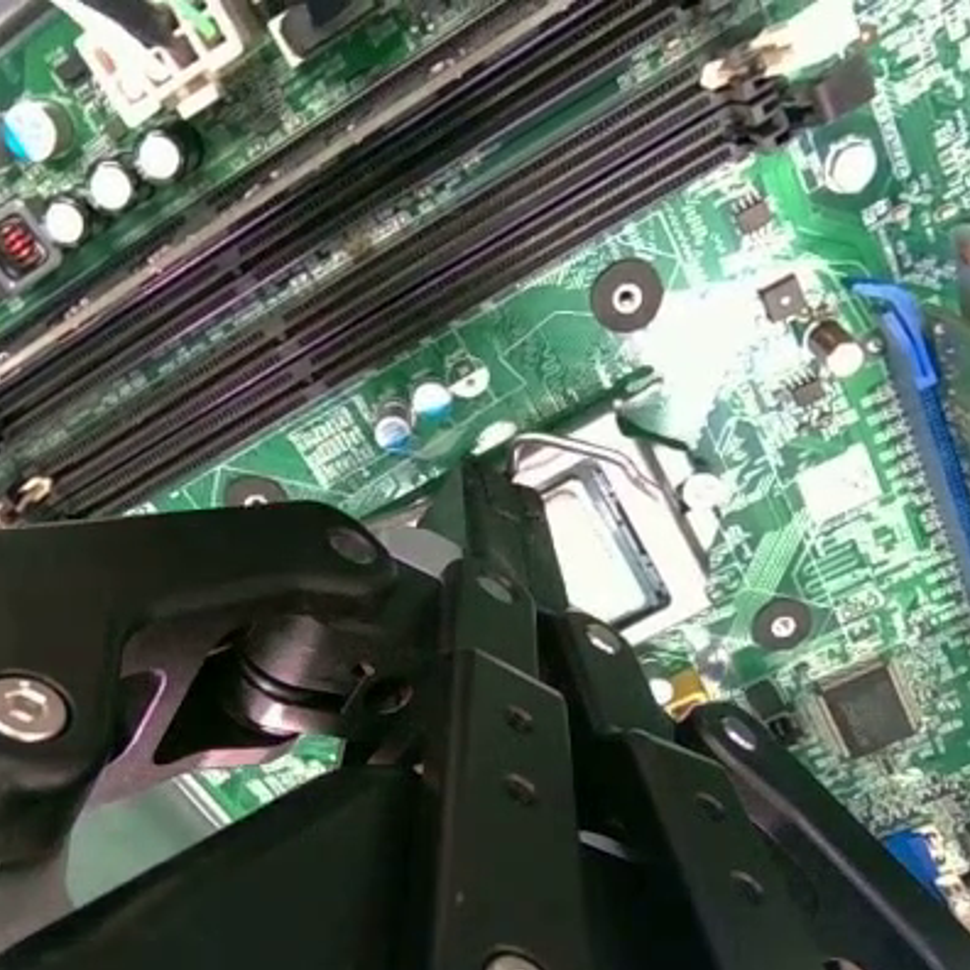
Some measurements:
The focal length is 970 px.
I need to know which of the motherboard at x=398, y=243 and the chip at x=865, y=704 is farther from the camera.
Probably the chip.

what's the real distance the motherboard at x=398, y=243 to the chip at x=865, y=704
Looks like 134 mm.

